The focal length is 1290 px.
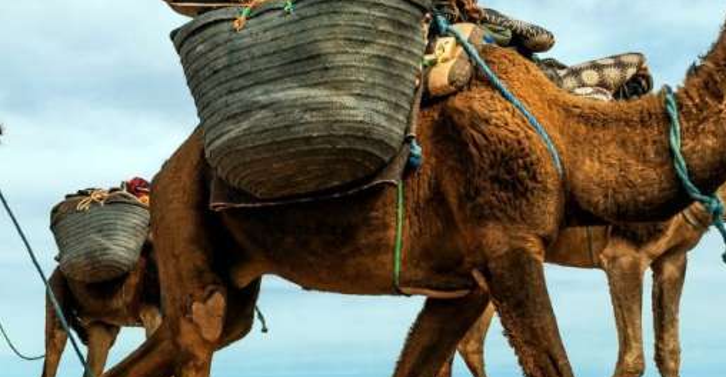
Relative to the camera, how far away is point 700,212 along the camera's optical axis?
11.8 m

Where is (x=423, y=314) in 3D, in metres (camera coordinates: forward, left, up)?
(7.10, -0.33, -0.69)

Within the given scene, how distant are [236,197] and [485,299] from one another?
1414 mm

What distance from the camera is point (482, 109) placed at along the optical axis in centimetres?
639

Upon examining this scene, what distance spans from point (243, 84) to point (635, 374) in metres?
6.08

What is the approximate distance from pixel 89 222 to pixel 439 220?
8648mm

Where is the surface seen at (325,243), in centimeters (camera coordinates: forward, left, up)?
(664, 20, -28)

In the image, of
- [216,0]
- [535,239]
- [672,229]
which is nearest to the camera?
[535,239]

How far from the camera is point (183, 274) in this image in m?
7.17

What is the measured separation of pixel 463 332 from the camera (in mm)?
7078

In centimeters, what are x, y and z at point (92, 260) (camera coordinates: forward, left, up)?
(1427, 303, -81)

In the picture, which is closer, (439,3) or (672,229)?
(439,3)

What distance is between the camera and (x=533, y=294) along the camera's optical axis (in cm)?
591

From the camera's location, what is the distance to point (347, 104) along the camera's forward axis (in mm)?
6072

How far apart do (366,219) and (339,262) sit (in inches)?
12.0

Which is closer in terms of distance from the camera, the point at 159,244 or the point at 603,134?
the point at 603,134

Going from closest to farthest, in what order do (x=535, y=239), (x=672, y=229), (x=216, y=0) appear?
(x=535, y=239) < (x=216, y=0) < (x=672, y=229)

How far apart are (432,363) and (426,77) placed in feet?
5.12

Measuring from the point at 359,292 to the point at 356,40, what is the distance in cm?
146

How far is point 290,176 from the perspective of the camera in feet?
20.6

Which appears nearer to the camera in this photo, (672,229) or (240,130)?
(240,130)

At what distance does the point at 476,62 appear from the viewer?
6609 mm

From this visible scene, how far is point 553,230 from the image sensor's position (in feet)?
20.1
